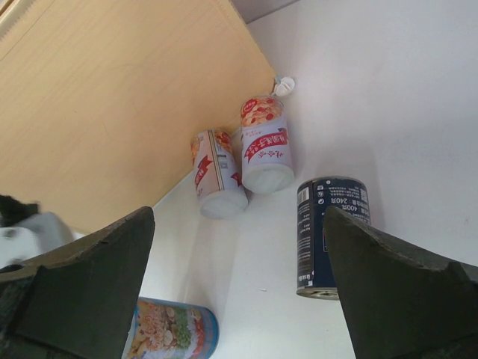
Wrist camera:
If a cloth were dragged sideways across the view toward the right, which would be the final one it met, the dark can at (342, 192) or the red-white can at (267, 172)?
the dark can
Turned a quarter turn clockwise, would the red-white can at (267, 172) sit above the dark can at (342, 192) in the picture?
yes
